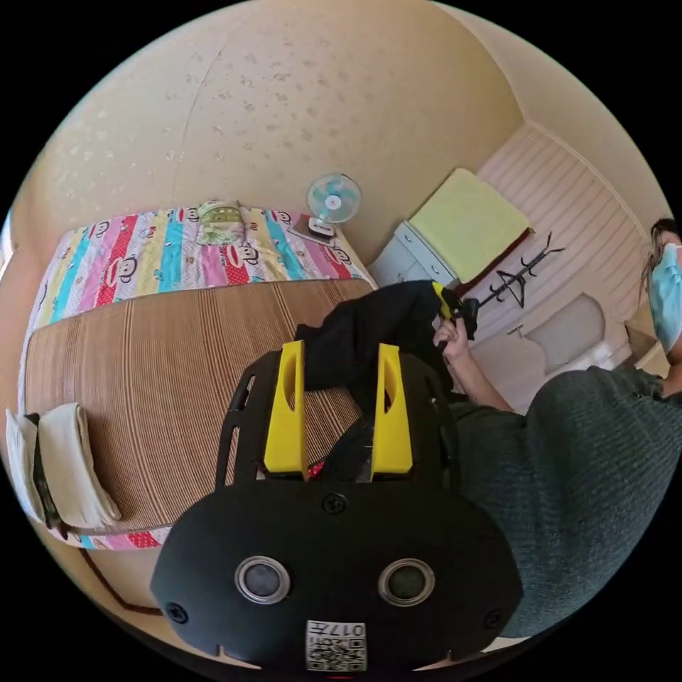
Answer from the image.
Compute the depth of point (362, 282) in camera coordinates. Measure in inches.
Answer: about 57.2 in
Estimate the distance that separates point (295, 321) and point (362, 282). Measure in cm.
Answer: about 69.6 cm
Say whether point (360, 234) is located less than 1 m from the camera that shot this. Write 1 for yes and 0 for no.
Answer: 0
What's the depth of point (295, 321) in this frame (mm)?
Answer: about 998 mm
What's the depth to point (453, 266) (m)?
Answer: about 2.066 m
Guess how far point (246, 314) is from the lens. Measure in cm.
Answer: about 88.4 cm
